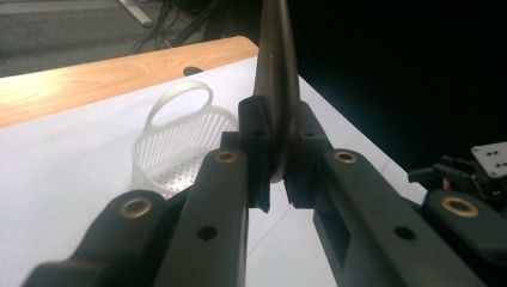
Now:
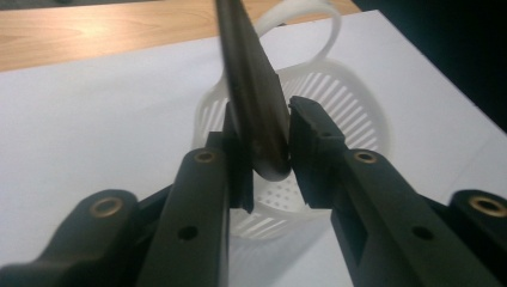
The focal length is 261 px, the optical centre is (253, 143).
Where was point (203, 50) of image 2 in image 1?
[136, 99]
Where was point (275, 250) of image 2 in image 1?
hidden
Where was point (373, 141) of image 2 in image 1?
hidden
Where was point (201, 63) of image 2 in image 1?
[136, 109]
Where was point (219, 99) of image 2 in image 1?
[146, 138]
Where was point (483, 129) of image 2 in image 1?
[349, 133]
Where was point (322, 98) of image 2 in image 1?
[217, 128]
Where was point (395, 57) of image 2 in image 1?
hidden
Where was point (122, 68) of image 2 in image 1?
[76, 119]
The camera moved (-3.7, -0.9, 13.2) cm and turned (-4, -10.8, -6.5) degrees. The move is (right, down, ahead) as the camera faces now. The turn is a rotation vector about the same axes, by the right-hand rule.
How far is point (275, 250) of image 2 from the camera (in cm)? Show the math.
Match in image 1: hidden, so can't triangulate
Estimated depth ≈ 20.7 cm
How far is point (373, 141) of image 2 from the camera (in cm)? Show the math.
Match in image 1: hidden, so can't triangulate
Estimated depth ≈ 18.4 cm
